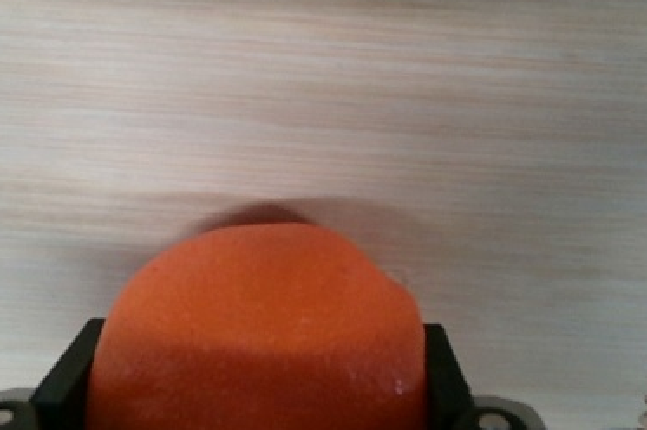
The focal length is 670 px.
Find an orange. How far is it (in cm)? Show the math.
Position in the image: (257, 394)
Opposite edges: (91, 376), (424, 376)
Size in pixels = 424 - 91 = 333 px
Real size ≈ 6.2 cm
Depth = focal length * real size / size in pixels = 670 * 6.2 / 333 = 12.5 cm
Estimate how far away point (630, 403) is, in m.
0.181
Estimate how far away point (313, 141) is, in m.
0.153
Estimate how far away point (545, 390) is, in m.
0.180
